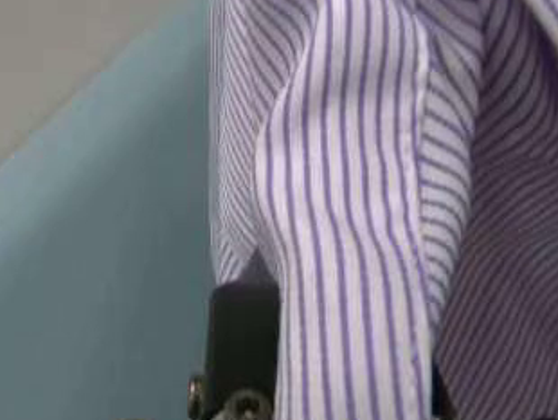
[request] Distance of the spot at pixel x=92, y=247 relative to the spot at pixel x=152, y=87, in metres? Use a full sentence.
[reply] The distance of the spot at pixel x=152, y=87 from the spot at pixel x=92, y=247 is about 0.158 m.
[request] Distance of the spot at pixel x=33, y=235 relative to the spot at pixel x=123, y=352, in metres? Use a full sentence.
[reply] The distance of the spot at pixel x=123, y=352 from the spot at pixel x=33, y=235 is about 0.133 m.
[request] Distance of the spot at pixel x=184, y=54 relative to the spot at pixel x=137, y=289, in metres? Use a full sentence.
[reply] The distance of the spot at pixel x=137, y=289 from the spot at pixel x=184, y=54 is about 0.215 m.
[request] Report the depth value at the spot at pixel x=152, y=87. Use metres. Use a full sentence.
[reply] Measured from the camera, the spot at pixel x=152, y=87 is 0.648 m away.
[request] Depth of the spot at pixel x=155, y=62 from the viewer, in metres? Use a full sentence.
[reply] Seen from the camera, the spot at pixel x=155, y=62 lies at a depth of 0.664 m.
[request] Let me know whether the spot at pixel x=137, y=289 is farther from the camera than 0.4 m. (yes/no)
[reply] yes
